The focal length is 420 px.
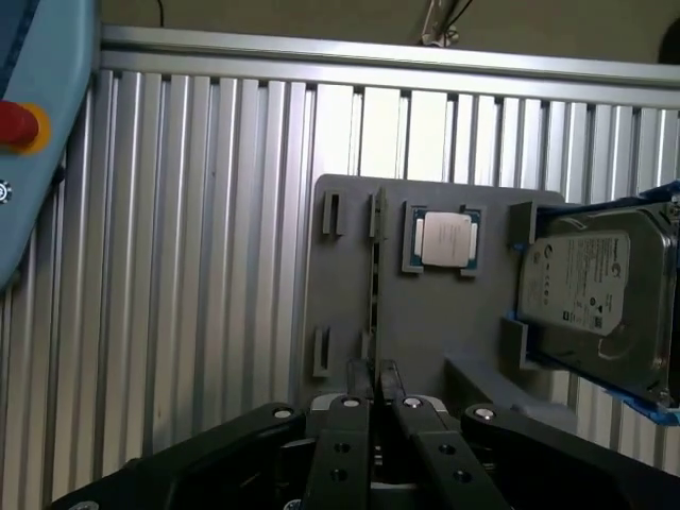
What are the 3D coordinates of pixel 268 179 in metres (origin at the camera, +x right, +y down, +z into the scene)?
(-0.059, -0.067, 0.347)

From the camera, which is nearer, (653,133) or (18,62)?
(18,62)

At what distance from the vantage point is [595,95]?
13.98 inches

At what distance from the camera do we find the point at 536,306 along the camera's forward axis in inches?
12.30

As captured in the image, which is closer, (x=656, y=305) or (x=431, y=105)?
(x=656, y=305)

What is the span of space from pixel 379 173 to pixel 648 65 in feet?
0.80

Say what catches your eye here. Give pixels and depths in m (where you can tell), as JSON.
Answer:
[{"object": "fixture", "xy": [351, 308], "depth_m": 0.342}, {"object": "processor", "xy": [444, 235], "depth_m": 0.330}, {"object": "hard drive", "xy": [595, 288], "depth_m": 0.247}, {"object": "ram", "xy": [373, 277]}]

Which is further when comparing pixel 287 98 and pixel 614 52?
pixel 614 52

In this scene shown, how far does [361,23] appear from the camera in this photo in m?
1.19

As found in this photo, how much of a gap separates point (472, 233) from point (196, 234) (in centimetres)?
22.4

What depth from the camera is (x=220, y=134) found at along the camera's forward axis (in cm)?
34.6

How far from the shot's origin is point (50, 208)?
13.43 inches

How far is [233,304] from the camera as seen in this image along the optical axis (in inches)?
13.62

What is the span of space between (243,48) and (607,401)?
1.407 ft

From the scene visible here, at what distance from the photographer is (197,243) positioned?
0.34 meters

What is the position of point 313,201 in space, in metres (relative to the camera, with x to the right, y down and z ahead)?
(-0.021, -0.048, 0.346)

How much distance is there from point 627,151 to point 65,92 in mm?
454

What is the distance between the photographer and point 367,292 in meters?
0.34
